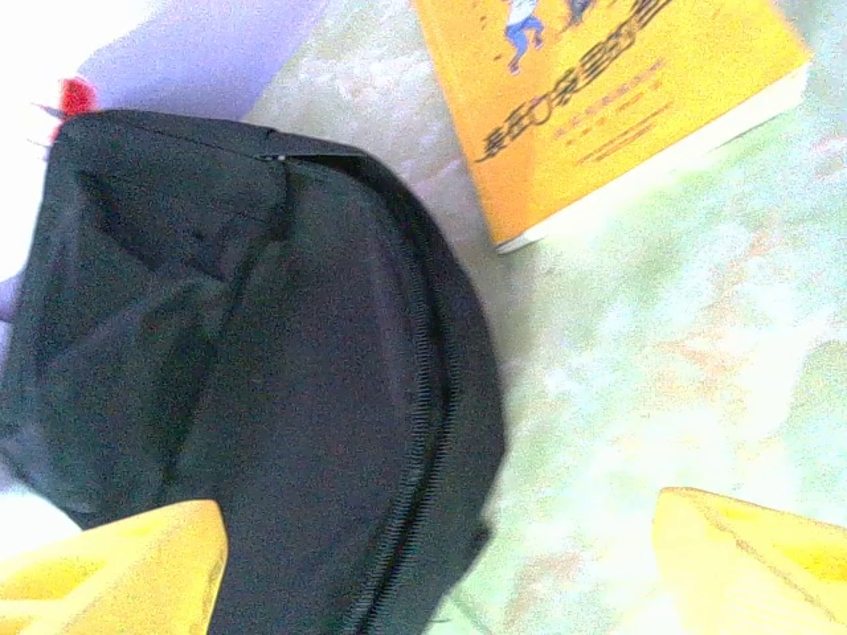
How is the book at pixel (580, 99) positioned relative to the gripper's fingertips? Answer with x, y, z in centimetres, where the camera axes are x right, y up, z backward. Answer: (7.2, 14.2, -15.5)
